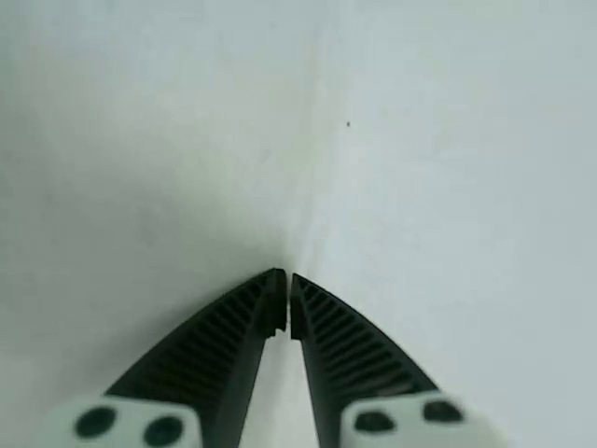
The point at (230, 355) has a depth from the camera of 0.095 metres.
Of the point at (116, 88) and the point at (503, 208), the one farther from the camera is the point at (503, 208).
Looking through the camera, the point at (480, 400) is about 0.153 metres away.
